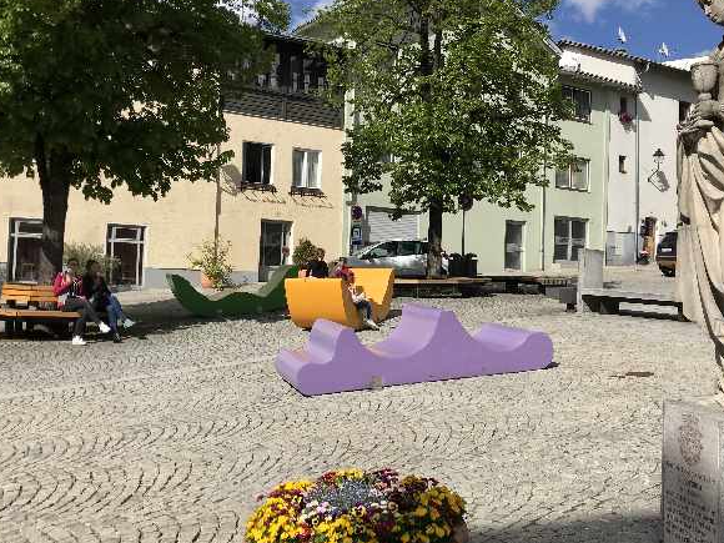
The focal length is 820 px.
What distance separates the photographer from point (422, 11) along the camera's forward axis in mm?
21021

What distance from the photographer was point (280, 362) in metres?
9.89

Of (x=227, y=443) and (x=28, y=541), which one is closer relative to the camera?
(x=28, y=541)

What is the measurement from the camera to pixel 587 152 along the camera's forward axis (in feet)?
122

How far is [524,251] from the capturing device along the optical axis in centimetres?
3519

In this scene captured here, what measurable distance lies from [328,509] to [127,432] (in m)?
4.20

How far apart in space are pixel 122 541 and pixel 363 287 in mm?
10877

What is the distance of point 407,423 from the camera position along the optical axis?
758 centimetres

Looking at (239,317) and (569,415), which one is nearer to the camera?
(569,415)

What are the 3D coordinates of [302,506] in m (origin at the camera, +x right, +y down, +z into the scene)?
(-0.27, 1.08, 3.80)

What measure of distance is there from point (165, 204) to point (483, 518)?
928 inches

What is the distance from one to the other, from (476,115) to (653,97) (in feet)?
74.9

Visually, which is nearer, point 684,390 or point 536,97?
point 684,390

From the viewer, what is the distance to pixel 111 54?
13.4 meters

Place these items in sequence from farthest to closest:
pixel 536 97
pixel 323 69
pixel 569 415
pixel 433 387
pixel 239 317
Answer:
pixel 323 69 → pixel 536 97 → pixel 239 317 → pixel 433 387 → pixel 569 415

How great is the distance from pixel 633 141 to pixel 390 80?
21.7 meters

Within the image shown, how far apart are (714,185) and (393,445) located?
3.58 m

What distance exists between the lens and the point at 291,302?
1428cm

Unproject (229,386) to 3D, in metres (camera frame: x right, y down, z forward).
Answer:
(-1.52, 1.32, 9.55)

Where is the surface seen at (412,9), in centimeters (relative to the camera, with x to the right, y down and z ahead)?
(134, -693, 2154)

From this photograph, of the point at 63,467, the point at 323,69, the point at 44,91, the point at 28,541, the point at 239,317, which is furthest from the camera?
the point at 323,69

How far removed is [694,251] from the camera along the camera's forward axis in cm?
441

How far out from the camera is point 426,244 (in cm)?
2784
